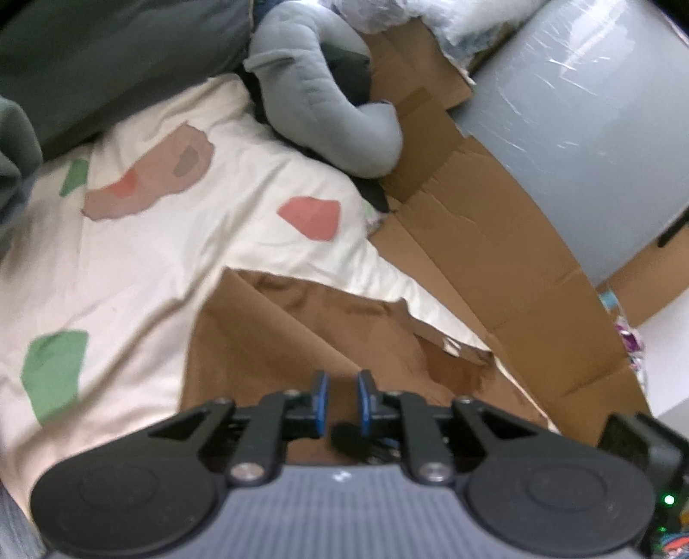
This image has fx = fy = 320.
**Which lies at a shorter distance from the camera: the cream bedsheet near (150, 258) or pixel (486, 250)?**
cream bedsheet near (150, 258)

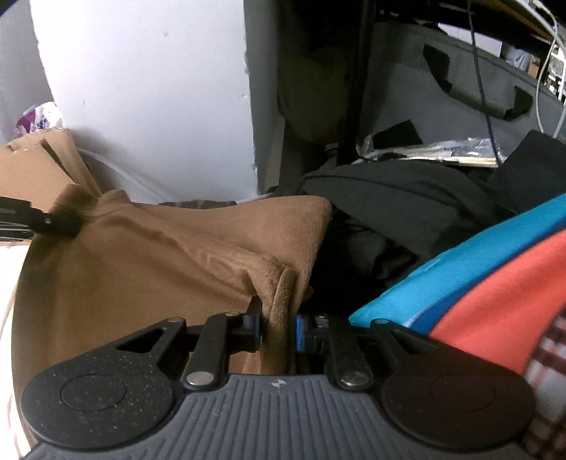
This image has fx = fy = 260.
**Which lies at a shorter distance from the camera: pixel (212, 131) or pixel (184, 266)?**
pixel (184, 266)

